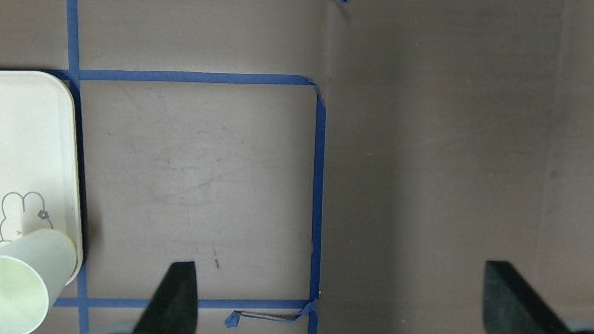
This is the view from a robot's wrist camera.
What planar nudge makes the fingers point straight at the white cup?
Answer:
left 285 millimetres, down 162 millimetres
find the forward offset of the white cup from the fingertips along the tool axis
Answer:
about 250 millimetres
